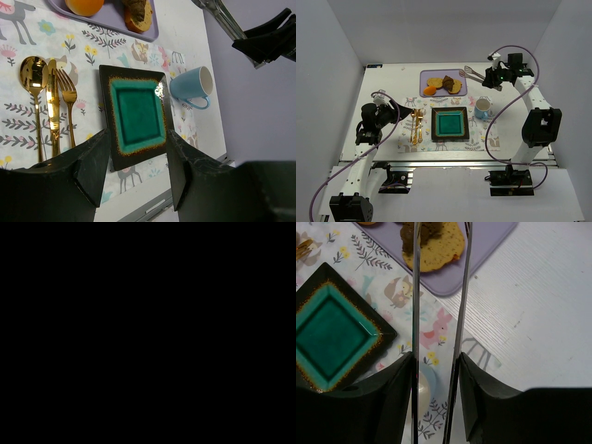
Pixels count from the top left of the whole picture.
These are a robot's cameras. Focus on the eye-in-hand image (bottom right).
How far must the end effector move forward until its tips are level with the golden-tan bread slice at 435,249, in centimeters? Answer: 23.2 centimeters.
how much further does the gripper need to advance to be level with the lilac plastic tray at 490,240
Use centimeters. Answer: 26.0 centimeters.
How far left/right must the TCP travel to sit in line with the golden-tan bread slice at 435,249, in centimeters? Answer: Left: 1.1 centimeters.
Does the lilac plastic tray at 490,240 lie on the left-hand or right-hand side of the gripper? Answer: Right.
